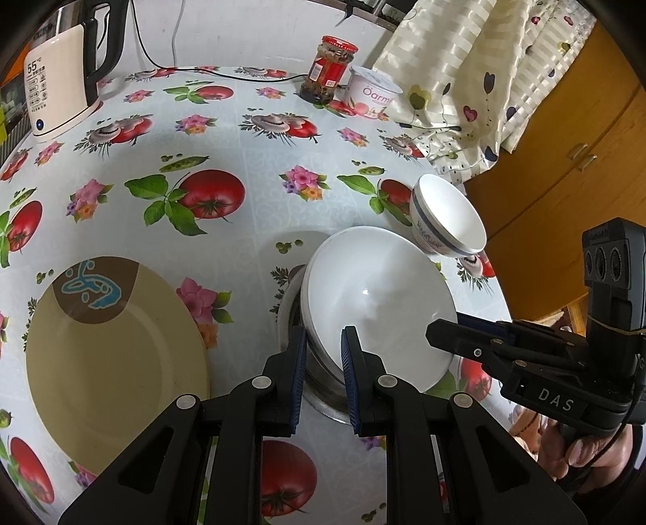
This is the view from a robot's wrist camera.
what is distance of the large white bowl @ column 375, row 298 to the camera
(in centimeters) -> 18.3 centimeters
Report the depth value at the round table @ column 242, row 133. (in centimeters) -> 27.4 centimeters
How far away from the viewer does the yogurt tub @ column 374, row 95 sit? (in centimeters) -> 37.7 centimeters
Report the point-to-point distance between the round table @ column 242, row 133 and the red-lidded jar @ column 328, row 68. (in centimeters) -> 20.5 centimeters
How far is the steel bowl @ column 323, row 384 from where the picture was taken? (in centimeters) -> 14.1 centimeters
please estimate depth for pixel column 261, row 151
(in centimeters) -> 26.8 centimeters
